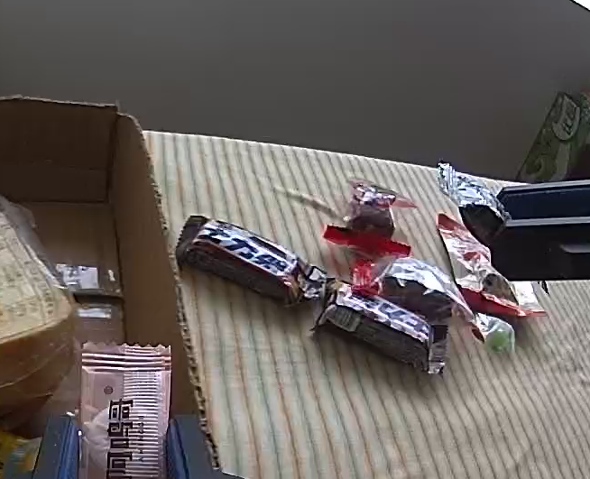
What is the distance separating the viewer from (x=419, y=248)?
395 millimetres

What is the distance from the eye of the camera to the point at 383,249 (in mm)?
351

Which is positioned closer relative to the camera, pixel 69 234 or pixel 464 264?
pixel 69 234

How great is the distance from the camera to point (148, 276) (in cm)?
23.0

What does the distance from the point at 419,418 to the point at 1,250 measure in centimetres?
21.8

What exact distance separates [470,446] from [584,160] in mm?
924

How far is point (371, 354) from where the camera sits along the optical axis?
30.0cm

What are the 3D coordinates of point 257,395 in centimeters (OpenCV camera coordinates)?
(-1.6, 7.2, 25.3)

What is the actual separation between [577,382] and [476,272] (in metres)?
0.11

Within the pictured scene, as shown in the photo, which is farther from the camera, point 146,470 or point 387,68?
point 387,68

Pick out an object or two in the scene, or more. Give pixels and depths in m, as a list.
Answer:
- pink candy [123, 442]: 0.111 m

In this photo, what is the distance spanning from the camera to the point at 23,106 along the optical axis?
270 millimetres

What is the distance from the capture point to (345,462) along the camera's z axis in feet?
0.78

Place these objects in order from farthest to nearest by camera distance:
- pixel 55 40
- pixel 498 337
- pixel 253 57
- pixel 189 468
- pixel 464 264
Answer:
pixel 253 57
pixel 55 40
pixel 464 264
pixel 498 337
pixel 189 468

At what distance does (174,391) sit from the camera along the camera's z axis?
7.14 inches

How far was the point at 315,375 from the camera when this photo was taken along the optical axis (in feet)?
0.90

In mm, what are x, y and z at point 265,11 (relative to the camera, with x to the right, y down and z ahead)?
(-26, -341, 789)

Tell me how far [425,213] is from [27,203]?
11.57 inches
